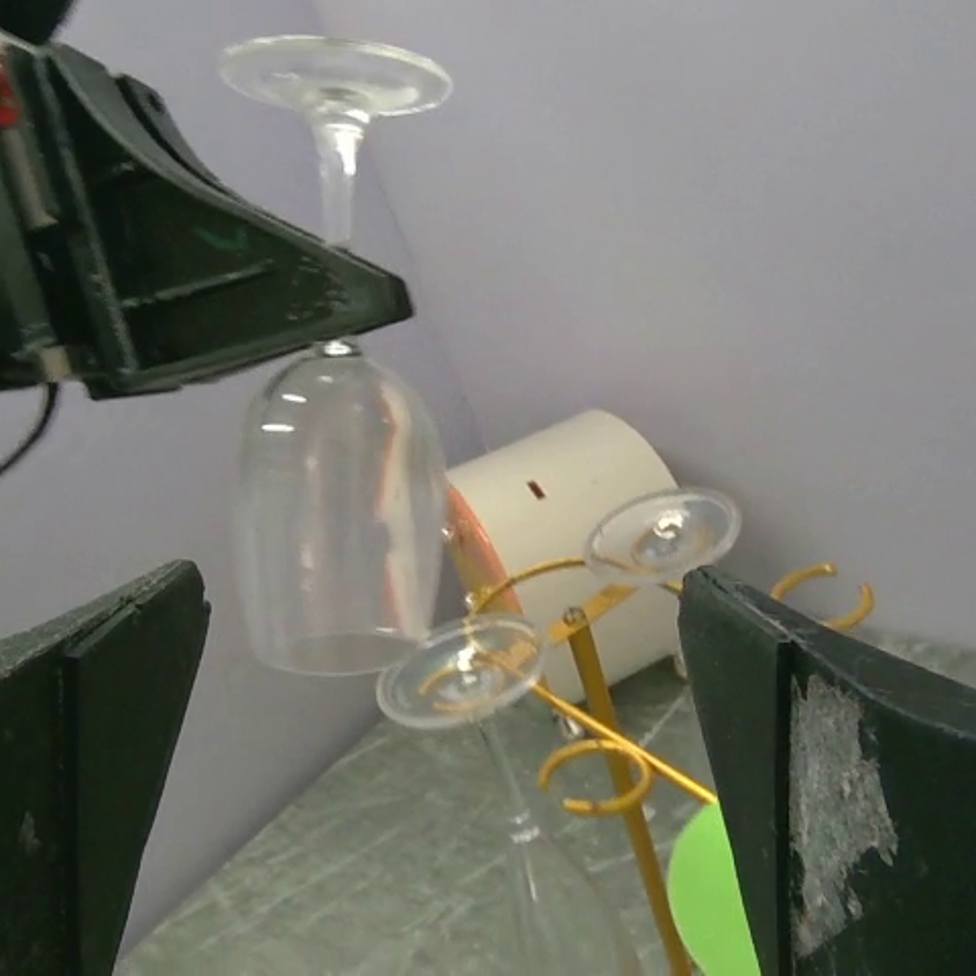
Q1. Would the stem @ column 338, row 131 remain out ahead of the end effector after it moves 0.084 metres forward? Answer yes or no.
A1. yes

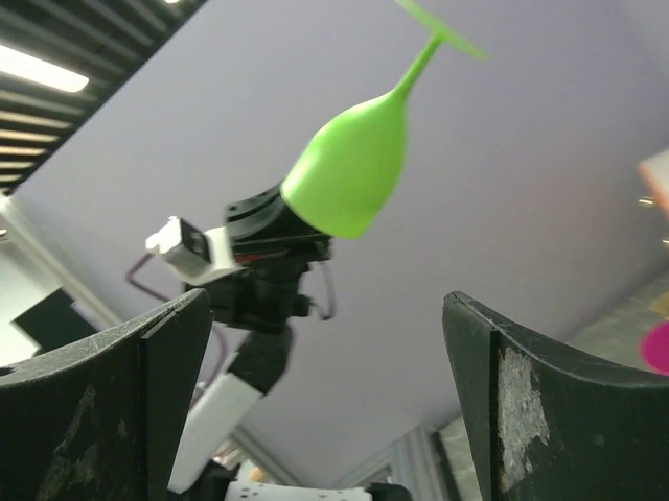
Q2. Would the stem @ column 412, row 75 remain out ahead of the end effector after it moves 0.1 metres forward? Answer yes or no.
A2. yes

